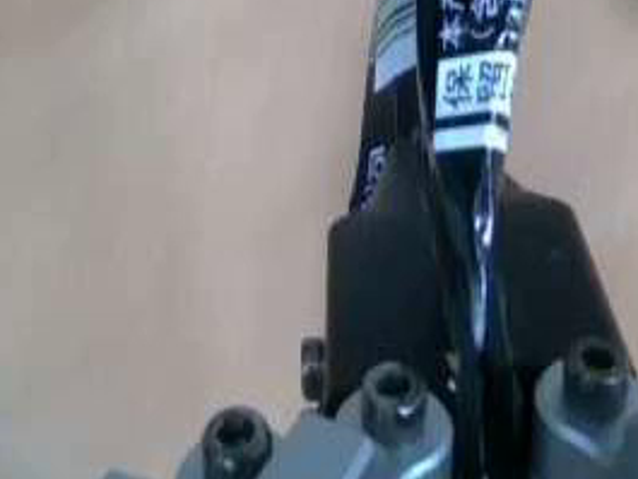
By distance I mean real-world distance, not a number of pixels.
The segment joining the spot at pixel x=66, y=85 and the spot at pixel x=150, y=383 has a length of 10 cm.
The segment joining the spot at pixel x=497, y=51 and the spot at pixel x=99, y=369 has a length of 17 cm.
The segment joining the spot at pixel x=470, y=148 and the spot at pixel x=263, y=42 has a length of 19 cm.
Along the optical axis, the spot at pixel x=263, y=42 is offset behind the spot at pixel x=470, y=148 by 17 cm.
